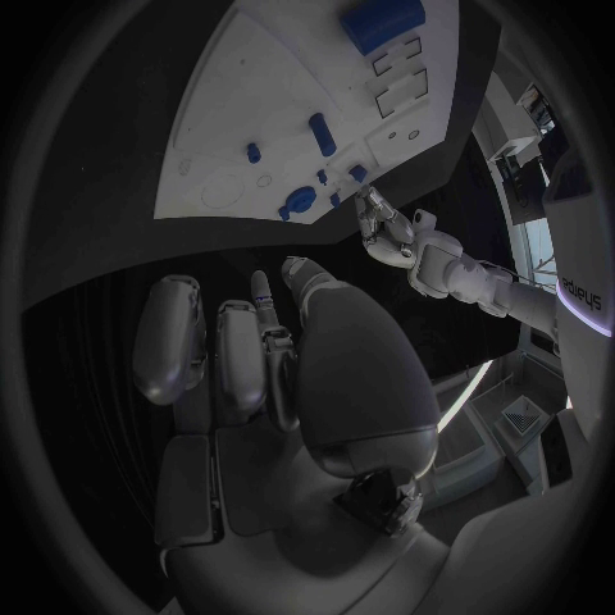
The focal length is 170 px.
What distance is the surface at (192, 135) from the camera at? 0.101 meters
depth of the surface at (222, 164) 0.163 meters
What's the depth to the surface at (455, 327)? 0.881 meters
Could you tell me how far apart the surface at (222, 164) and the surface at (308, 117) really are? 0.107 meters
depth check: the surface at (229, 172) vs the surface at (354, 176), which is farther The surface at (354, 176)
